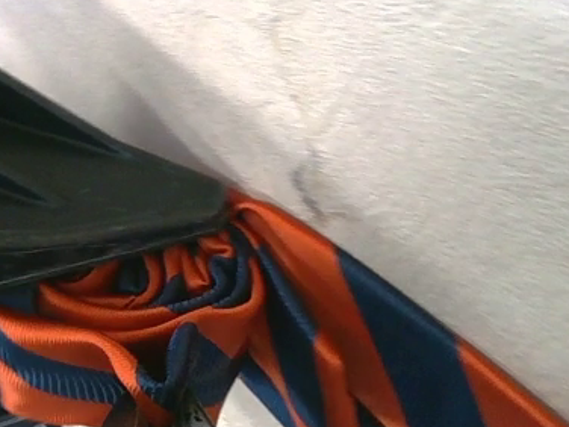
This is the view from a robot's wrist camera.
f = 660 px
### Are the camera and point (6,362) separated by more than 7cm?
Yes.

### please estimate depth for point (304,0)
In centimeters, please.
Estimated at 12.1cm.

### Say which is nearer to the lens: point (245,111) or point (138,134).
Point (245,111) is in front.

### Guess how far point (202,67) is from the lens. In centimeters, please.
It's roughly 14.7cm from the lens.

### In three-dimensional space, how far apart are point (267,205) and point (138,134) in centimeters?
That's roughly 5.1cm.

